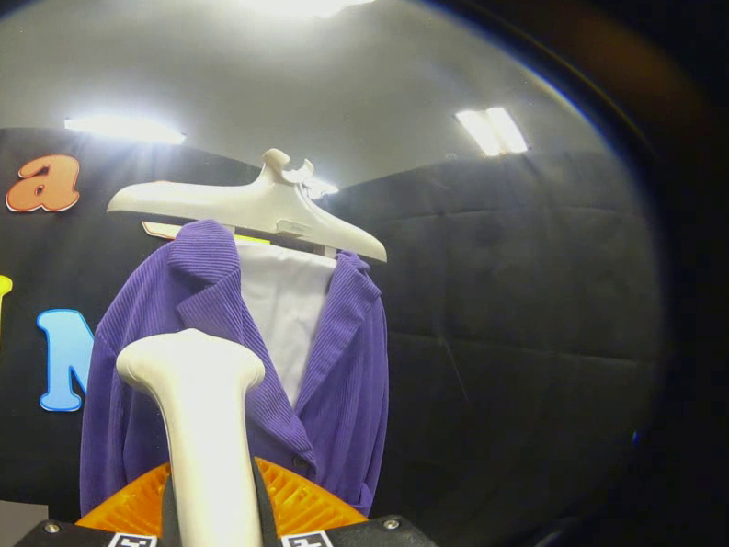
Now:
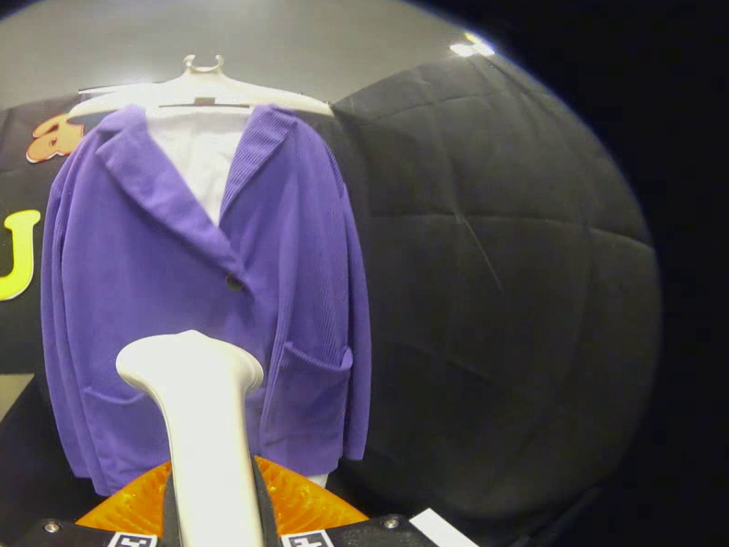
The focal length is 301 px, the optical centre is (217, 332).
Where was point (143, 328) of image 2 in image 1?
hidden
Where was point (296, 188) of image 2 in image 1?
[361, 367]
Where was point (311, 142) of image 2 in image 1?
[377, 311]
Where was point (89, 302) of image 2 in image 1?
hidden
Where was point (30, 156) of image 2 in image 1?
[10, 202]
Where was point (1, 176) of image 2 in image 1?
out of view
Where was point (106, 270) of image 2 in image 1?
hidden
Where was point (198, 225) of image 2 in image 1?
[286, 421]
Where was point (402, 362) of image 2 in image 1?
hidden
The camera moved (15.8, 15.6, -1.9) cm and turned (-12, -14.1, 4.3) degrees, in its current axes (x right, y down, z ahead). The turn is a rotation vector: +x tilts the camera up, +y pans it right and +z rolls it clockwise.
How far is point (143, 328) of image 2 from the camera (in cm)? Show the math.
Match in image 1: hidden, so can't triangulate
Depth by eye ≈ 31.9 cm
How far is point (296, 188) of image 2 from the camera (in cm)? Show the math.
Match in image 1: (361, 367)
Lens distortion: too large to triangulate
Depth by eye ≈ 29.7 cm
